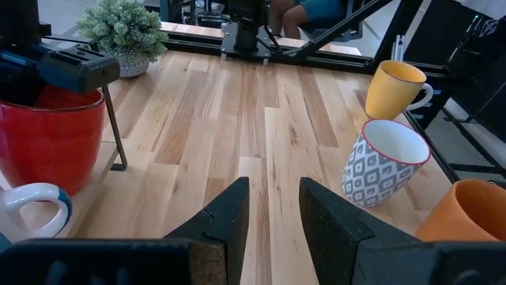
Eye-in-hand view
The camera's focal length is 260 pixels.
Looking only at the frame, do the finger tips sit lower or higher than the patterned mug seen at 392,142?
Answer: lower
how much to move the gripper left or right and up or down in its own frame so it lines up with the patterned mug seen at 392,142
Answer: 18 centimeters right, 6 centimeters down
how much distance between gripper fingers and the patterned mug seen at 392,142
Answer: about 30 centimeters
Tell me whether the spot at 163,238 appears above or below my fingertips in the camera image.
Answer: below
